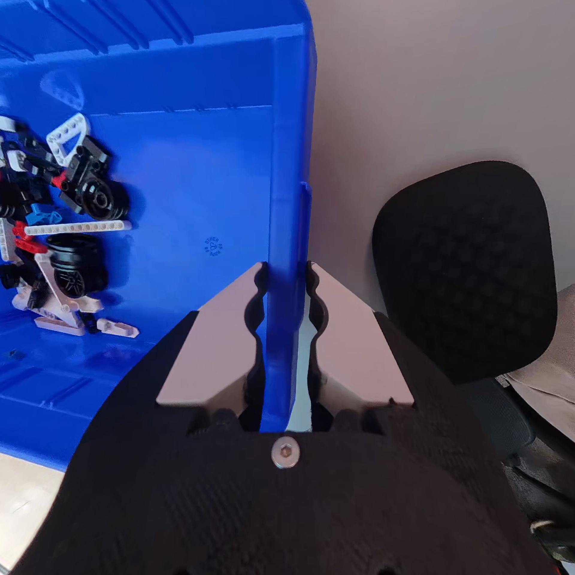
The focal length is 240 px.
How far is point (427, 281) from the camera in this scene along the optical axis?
198 millimetres

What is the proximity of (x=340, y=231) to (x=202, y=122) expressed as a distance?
0.131 metres

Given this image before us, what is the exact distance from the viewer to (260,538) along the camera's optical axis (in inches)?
1.56

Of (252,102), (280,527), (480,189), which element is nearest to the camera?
(280,527)

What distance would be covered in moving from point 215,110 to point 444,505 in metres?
0.216

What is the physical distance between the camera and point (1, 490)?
4.371 feet

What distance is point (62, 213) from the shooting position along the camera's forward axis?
8.18 inches

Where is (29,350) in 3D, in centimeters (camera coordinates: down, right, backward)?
(5.5, -22.7, -21.3)

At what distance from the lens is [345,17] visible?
0.171 metres

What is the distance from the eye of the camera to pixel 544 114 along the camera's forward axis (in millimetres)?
178

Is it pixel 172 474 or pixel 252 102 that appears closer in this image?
pixel 172 474

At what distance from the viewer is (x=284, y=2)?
93 mm

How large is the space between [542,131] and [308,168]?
0.619 feet

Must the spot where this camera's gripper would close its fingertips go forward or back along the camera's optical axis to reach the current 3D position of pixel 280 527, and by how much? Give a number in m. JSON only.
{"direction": "back", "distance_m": 0.112}

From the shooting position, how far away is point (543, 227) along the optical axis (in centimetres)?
18.1

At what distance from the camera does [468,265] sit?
19.2cm

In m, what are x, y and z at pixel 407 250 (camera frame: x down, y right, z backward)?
(-0.029, 0.096, -0.193)

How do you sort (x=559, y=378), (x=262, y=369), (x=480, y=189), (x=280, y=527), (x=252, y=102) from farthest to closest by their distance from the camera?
1. (x=559, y=378)
2. (x=480, y=189)
3. (x=252, y=102)
4. (x=262, y=369)
5. (x=280, y=527)

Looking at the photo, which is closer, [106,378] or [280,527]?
[280,527]

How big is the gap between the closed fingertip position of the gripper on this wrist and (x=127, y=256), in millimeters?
150

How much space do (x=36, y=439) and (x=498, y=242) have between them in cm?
34.9

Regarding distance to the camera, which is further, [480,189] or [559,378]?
[559,378]

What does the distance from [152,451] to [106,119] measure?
0.762ft

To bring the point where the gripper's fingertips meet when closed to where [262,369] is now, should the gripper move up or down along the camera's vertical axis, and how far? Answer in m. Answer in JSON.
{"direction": "down", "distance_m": 0.041}

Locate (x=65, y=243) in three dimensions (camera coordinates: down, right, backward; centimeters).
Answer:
(-3.6, -18.1, -19.6)

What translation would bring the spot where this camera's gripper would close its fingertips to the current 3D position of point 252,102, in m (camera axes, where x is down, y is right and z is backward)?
(-0.105, -0.023, -0.003)

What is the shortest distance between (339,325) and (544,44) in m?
0.255
